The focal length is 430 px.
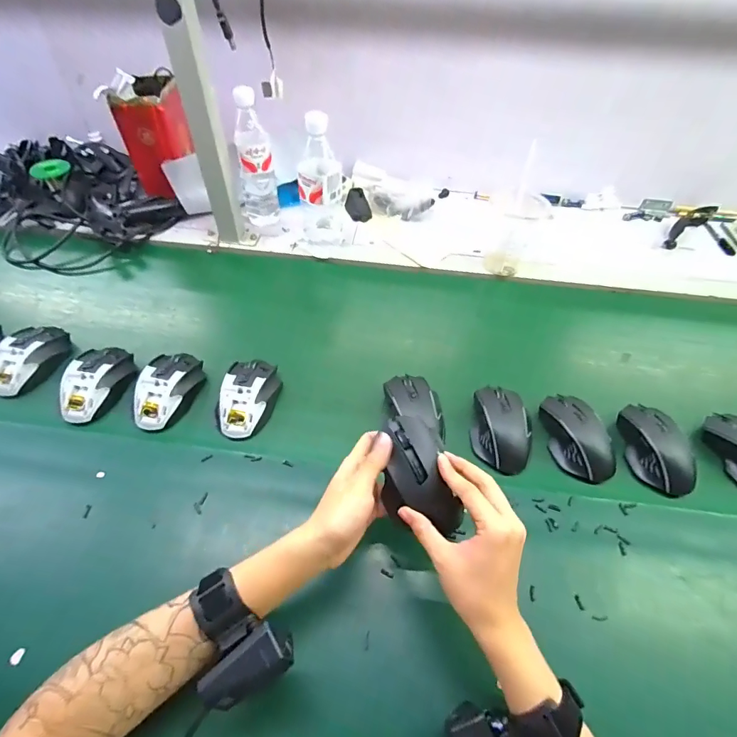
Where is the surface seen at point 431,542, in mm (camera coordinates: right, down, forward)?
(53, 146, 358)

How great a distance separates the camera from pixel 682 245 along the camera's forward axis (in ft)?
2.709

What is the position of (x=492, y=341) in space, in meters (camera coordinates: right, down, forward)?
(0.268, -0.057, 0.919)

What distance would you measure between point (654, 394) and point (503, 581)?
45.1cm

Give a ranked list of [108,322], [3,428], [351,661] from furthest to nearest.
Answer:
[108,322] → [3,428] → [351,661]

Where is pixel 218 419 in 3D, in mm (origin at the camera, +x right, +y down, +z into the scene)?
(-190, 64, 540)

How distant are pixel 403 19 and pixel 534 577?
92.0 centimetres

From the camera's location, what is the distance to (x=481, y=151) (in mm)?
896

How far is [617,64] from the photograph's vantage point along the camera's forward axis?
744 millimetres

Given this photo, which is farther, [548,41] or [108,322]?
[548,41]

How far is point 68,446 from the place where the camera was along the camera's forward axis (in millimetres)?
519

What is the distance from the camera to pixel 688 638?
1.324 ft

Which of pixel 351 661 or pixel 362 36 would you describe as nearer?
pixel 351 661

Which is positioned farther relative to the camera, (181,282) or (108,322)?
(181,282)

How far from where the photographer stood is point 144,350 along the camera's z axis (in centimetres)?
64.5

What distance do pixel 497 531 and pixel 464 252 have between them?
583 millimetres

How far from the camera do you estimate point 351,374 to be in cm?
99.7

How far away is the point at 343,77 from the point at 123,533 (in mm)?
852

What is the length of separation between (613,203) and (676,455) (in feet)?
1.999

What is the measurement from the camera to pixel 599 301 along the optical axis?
781 mm

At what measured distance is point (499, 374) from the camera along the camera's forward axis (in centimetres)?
92.3

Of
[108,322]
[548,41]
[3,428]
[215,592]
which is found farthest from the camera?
[548,41]

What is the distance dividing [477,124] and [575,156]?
205mm
